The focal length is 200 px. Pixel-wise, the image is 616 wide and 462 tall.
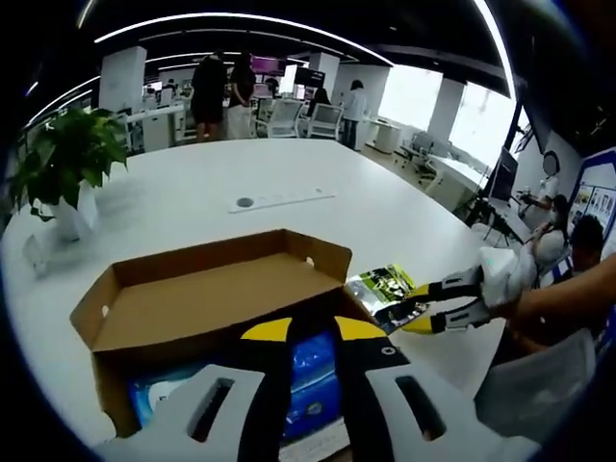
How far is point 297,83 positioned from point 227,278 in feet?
12.713

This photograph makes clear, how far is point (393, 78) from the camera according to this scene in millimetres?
4203

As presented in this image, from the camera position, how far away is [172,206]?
0.399 meters

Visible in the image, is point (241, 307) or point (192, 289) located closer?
point (241, 307)

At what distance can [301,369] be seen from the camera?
16.9 cm

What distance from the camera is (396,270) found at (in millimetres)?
370

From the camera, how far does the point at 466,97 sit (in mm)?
2913

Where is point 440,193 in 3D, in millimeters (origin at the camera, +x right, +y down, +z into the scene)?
(1790, -509, 2482)

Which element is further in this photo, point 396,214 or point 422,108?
point 422,108

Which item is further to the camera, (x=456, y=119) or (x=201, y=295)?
(x=456, y=119)

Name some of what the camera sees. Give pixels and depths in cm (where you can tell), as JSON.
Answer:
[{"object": "potted plant", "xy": [63, 164]}, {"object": "blue soft pack", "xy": [312, 371], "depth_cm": 16.6}, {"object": "pouch", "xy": [380, 287], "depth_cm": 33.2}, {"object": "flat power strip", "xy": [285, 198], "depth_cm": 50.8}]

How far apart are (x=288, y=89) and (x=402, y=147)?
2.816 m

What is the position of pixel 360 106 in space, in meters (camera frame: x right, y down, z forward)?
(0.818, -2.210, 3.113)

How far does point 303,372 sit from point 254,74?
2984 millimetres

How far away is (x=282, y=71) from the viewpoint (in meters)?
2.585

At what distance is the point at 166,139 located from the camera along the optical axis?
204.7 centimetres

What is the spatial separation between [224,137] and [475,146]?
4.863 m

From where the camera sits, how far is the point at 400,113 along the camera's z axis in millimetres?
4395
